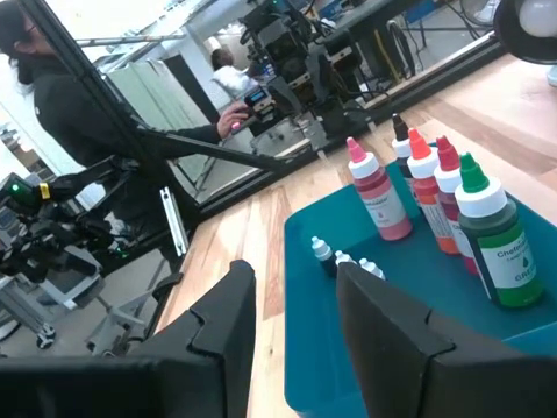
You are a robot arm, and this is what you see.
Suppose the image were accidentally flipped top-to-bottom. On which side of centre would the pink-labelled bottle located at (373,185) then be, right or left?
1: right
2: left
1: right
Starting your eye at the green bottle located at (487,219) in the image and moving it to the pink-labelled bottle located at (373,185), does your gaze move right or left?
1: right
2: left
2: left
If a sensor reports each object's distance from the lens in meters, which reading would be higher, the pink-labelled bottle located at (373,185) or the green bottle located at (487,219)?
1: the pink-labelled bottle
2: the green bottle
1: the pink-labelled bottle
